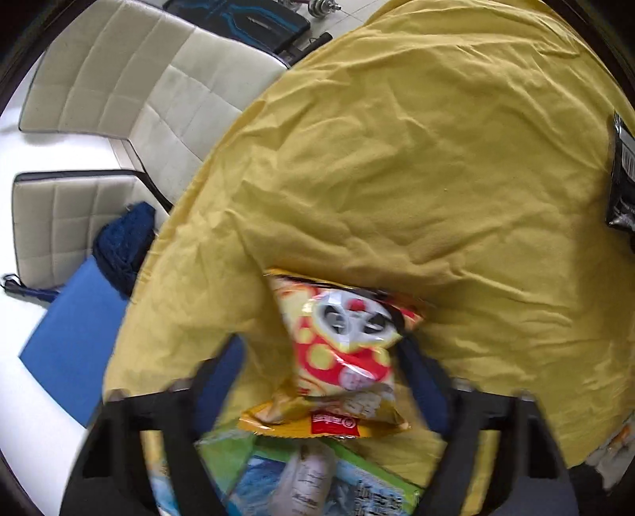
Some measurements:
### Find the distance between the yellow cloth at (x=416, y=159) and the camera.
roughly 77 mm

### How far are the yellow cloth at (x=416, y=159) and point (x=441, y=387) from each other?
roughly 79 mm

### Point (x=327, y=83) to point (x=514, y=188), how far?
roughly 85 mm

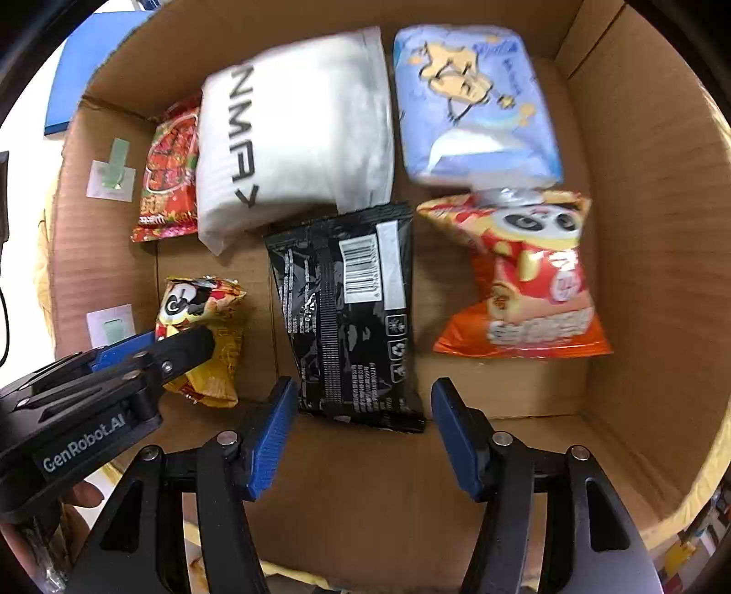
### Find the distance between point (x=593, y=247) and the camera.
roughly 109 mm

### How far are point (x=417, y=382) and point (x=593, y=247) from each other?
roughly 125 mm

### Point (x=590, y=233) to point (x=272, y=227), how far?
roughly 176 mm

